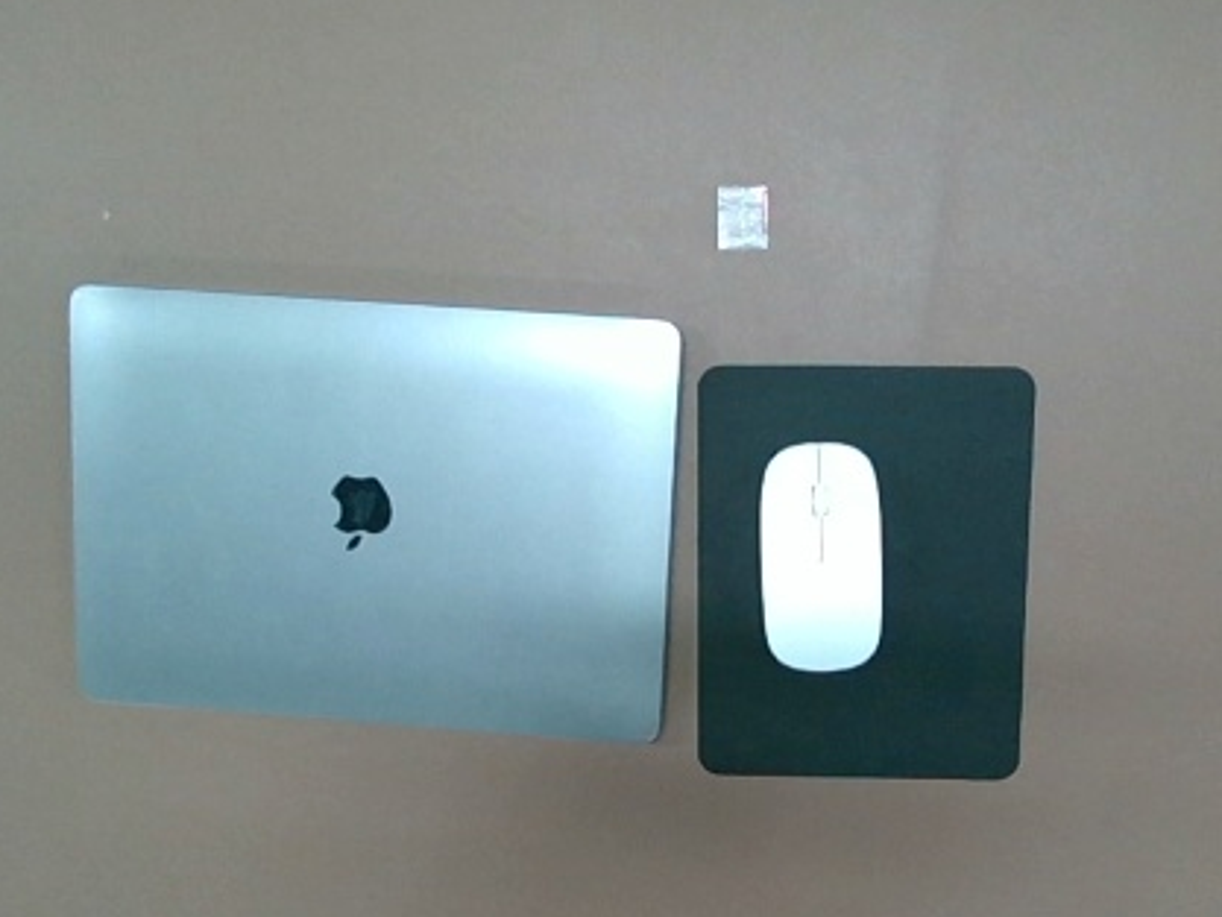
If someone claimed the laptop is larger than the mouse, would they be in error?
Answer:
No.
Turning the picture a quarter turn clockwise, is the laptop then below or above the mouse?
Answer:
Above.
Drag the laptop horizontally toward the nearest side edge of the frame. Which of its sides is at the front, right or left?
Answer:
Left.
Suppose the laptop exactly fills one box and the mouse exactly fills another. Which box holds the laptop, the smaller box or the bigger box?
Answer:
The bigger box.
